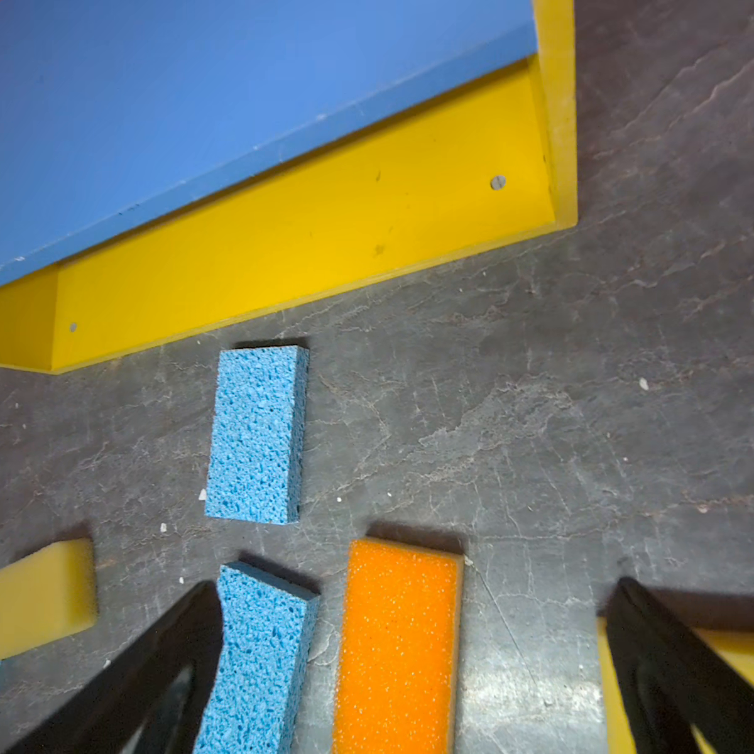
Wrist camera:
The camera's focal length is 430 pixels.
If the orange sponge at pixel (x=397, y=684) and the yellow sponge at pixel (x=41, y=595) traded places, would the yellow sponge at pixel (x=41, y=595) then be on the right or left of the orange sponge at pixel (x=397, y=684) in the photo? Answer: right
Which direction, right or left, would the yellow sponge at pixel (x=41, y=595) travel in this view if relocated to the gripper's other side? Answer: right
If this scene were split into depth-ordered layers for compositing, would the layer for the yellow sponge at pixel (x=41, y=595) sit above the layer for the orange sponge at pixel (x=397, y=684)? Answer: no
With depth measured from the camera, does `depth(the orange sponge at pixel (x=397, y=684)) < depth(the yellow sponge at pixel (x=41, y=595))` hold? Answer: yes
